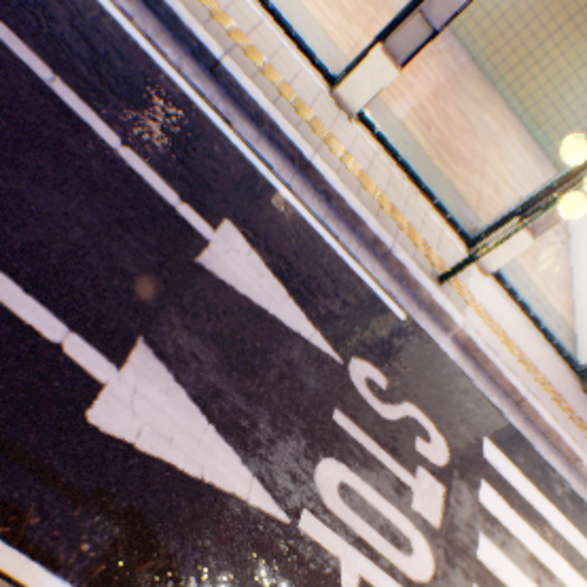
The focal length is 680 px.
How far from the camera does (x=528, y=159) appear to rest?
15611mm

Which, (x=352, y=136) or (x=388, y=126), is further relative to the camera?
(x=388, y=126)

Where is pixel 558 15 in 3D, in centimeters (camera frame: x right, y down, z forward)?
(535, -533, 1523)

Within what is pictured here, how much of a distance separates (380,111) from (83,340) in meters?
7.02

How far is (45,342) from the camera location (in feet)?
14.7

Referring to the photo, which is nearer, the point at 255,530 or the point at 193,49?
the point at 255,530

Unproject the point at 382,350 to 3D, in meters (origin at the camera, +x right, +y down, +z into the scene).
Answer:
(0.98, 0.67, 7.44)

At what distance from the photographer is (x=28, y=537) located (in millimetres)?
3622

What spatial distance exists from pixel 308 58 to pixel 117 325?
5692 millimetres

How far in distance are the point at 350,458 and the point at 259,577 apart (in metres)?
1.74

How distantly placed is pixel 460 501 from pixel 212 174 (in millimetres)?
4164

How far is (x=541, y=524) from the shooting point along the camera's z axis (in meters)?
7.87

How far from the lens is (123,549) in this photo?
3963mm

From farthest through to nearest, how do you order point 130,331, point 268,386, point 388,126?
point 388,126 > point 268,386 > point 130,331

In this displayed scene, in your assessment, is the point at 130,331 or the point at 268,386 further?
the point at 268,386

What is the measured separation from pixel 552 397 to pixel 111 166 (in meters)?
6.81

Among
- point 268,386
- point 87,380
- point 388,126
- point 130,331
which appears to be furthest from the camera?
point 388,126

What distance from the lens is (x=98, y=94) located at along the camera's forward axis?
641cm

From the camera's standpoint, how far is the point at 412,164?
34.1ft

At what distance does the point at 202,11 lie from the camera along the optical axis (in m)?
8.17

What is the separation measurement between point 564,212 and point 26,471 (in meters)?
6.07

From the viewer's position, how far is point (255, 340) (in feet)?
19.7

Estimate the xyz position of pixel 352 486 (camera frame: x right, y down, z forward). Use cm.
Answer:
(53, 173, 582)
